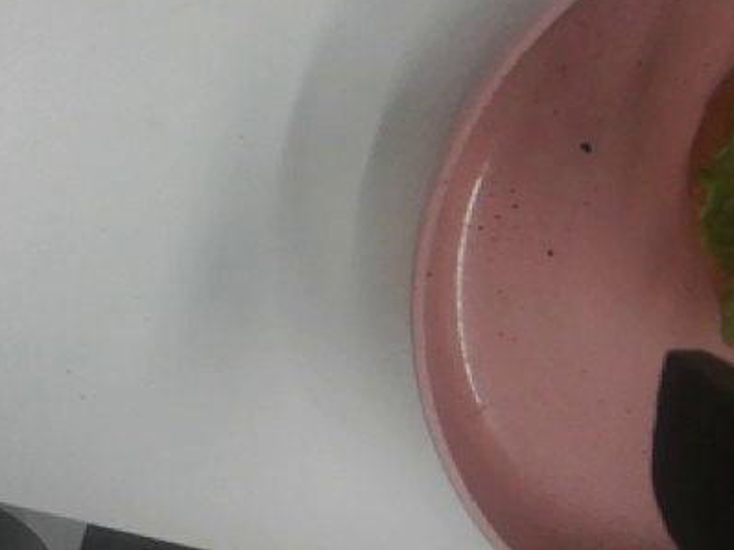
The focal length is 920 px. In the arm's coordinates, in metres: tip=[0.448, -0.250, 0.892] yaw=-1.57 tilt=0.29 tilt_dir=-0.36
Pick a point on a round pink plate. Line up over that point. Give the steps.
Round pink plate: at (567, 336)
Going straight down, the gripper lands at: (227, 261)
Offset right in the picture: about 0.093 m
Offset up in the picture: about -0.021 m
Picture right, in the arm's axes = (cos(yaw), sin(yaw)) = (cos(-1.57), sin(-1.57)) = (0.001, -1.000)
Picture up, in the arm's axes = (-sin(yaw), cos(yaw)) = (1.000, 0.001)
Move = offset right * picture right + offset up * picture up = 0.093 * (0.001, -1.000) + (-0.021) * (1.000, 0.001) = (-0.021, -0.093) m
Goal = tip + move = (0.448, -0.250) + (-0.021, -0.093) = (0.427, -0.343) m
Distance to move = sqrt((-0.021)^2 + (-0.093)^2) = 0.095 m
Already lined up (within 0.02 m)? 0.095 >= 0.02, so no
